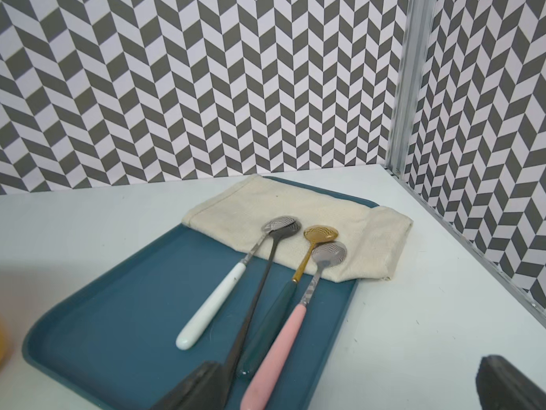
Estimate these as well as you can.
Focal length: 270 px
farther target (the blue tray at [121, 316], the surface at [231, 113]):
the surface at [231, 113]
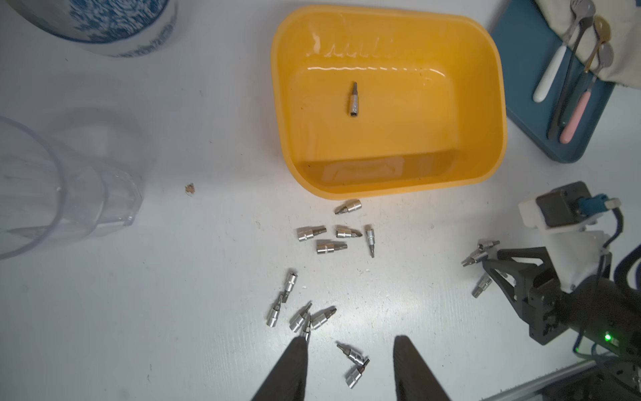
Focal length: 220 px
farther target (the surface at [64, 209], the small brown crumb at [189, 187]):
the small brown crumb at [189, 187]
